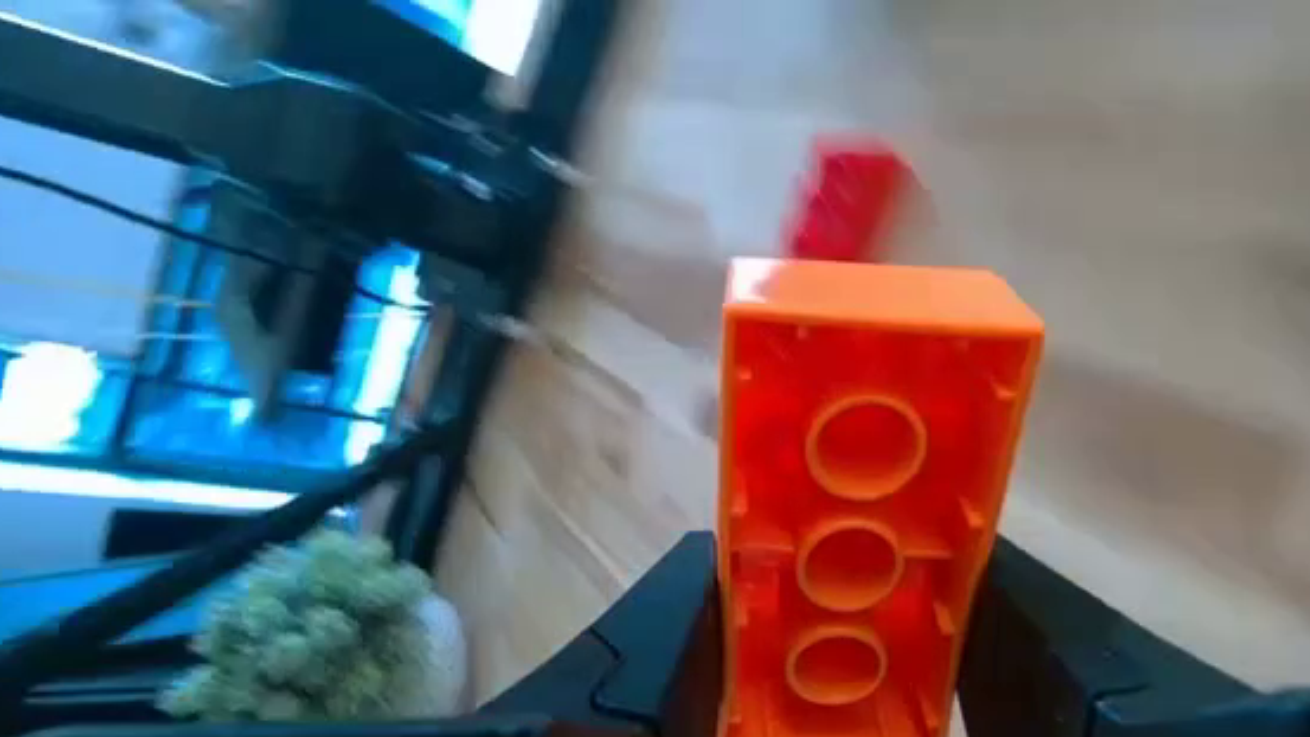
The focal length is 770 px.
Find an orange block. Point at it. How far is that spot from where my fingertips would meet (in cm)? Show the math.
Where the fingertips would meet: at (832, 560), depth ~ 10.9 cm
Orange block: at (880, 354), depth ~ 7.9 cm
Ahead = object depth - fingertip depth = 7.9 - 10.9 = -3.0 cm
Right of the fingertips ~ 0.2 cm
Down from the fingertips ~ -2.6 cm
Straight-line distance = sqrt(ahead**2 + right**2 + down**2) = sqrt((-3.0)**2 + 0.2**2 + (-2.6)**2) = 4.0 cm
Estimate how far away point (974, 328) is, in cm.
7.6
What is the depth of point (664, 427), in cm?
37.8
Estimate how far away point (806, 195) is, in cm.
29.6
